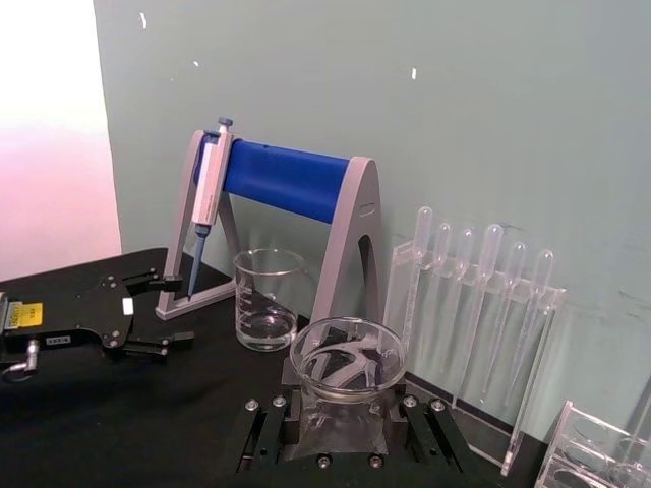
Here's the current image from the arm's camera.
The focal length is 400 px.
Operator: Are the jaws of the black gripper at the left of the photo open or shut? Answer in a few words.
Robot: They are open.
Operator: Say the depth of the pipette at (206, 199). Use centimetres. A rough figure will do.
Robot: 51 cm
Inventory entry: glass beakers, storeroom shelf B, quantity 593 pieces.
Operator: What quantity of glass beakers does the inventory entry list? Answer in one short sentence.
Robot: The entry lists 593 pieces.
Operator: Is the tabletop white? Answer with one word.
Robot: No
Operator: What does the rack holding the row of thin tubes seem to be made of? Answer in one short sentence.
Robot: It seems to be made of clear plastic.
